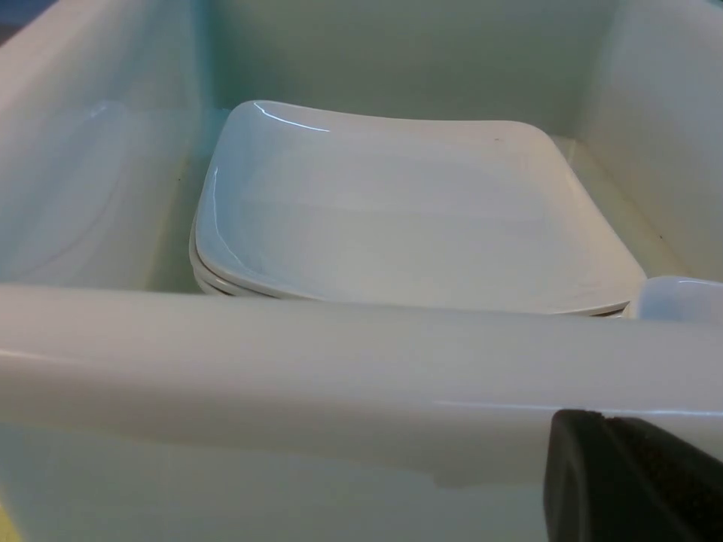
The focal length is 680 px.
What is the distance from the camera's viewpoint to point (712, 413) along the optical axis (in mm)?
122

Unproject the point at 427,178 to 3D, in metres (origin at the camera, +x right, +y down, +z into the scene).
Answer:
(0.044, -0.061, 0.452)

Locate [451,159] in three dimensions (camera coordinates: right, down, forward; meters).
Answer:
(0.063, -0.078, 0.480)

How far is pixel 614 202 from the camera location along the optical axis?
1.577 feet

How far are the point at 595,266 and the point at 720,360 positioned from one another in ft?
0.811

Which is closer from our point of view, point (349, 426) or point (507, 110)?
point (349, 426)

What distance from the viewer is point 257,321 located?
13.3 cm

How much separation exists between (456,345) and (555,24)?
462 millimetres

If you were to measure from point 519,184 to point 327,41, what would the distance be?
0.630 ft

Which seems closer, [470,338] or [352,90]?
[470,338]

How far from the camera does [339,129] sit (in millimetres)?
494

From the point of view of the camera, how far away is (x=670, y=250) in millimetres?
428

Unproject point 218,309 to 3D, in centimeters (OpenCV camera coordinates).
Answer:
(-2.8, 0.8, 13.5)

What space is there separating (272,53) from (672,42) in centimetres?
28.3

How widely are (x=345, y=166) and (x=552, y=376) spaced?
33.9 centimetres

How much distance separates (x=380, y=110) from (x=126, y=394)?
1.541 feet

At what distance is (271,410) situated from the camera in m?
0.120

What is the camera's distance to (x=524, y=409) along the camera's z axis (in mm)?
120

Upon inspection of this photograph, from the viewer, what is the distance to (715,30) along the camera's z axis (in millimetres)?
400

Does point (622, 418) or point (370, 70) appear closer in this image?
point (622, 418)

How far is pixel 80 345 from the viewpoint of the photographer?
123 millimetres
